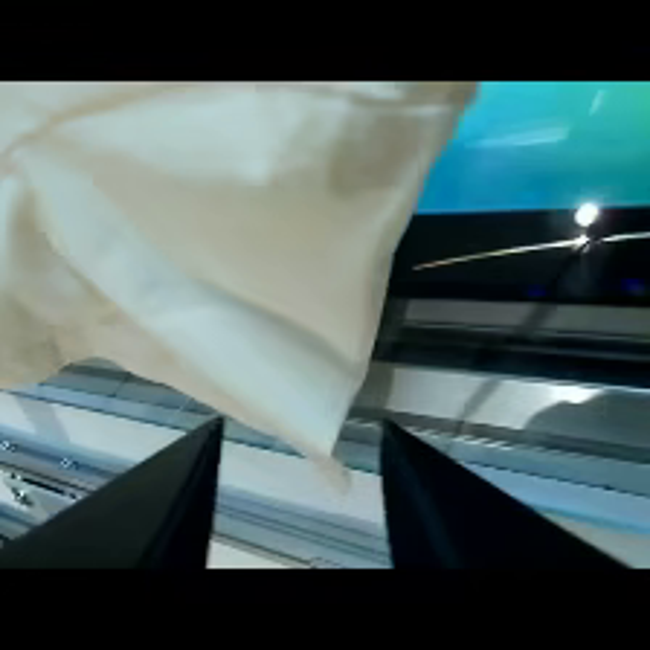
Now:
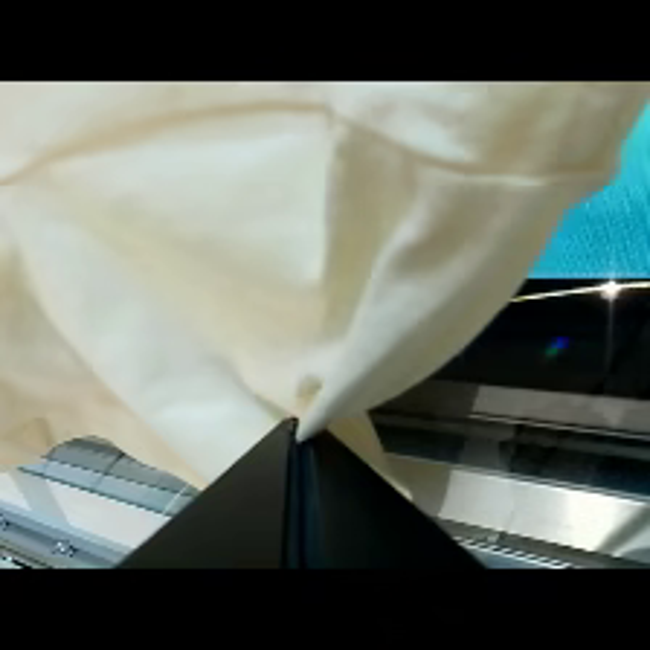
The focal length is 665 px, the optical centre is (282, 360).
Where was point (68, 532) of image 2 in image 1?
[70, 449]
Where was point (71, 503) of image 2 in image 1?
[73, 423]
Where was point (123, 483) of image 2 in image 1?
[123, 399]
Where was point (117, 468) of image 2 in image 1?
[117, 386]
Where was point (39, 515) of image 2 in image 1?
[43, 435]
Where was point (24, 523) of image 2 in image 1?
[29, 445]
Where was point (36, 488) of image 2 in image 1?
[40, 410]
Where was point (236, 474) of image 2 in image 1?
on the gripper
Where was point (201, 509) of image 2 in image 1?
on the gripper
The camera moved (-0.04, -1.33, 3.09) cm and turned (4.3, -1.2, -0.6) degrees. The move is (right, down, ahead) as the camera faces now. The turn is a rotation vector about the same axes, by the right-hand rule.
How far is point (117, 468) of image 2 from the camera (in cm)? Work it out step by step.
In image 1: (117, 386)
Lens distortion: small
With the camera's turn undone = (117, 386) rotated by (-4.3, 1.2, 0.6) degrees = (130, 434)
Parallax in y = 434 - 468 = -34 px
Pixels from centre = 434 - 360 = 74 px
Depth = (focal length * move down - pixels from centre * move ahead) / parallax = (665 * (-1.33) - 74 * 3.09) / (-34) = (-884.45 - 228.66) / (-34) = -1113.11 / (-34) = 32.7 cm
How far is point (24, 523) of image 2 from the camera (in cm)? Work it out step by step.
In image 1: (29, 445)
Lens distortion: small
With the camera's turn undone = (29, 445) rotated by (-4.3, 1.2, 0.6) degrees = (41, 493)
Parallax in y = 493 - 523 = -30 px
Pixels from centre = 493 - 360 = 133 px
Depth = (focal length * move down - pixels from centre * move ahead) / parallax = (665 * (-1.33) - 133 * 3.09) / (-30) = (-884.45 - 410.97) / (-30) = -1295.42 / (-30) = 43.2 cm
